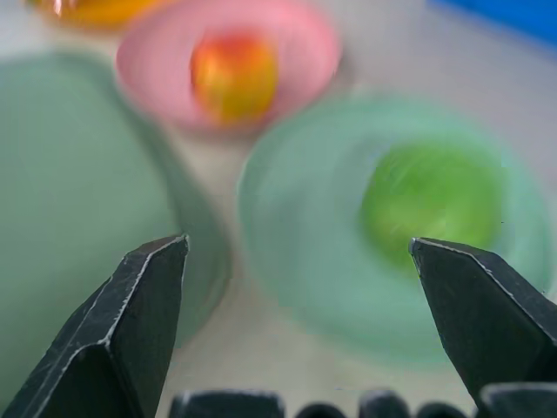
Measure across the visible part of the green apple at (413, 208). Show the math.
Physical size ≈ 9.1 cm
Endpoints: (361, 208), (499, 208)
Apparent size = 499 - 361 = 138 px
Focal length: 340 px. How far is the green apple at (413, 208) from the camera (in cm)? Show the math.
Depth = focal length * physical size / apparent size = 340 * 9.1 / 138 = 22.4 cm
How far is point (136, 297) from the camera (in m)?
0.07
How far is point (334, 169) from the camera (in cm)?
24.7
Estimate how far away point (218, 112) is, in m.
0.25
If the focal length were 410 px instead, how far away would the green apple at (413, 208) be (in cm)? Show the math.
Depth = focal length * physical size / apparent size = 410 * 9.1 / 138 = 27.0 cm
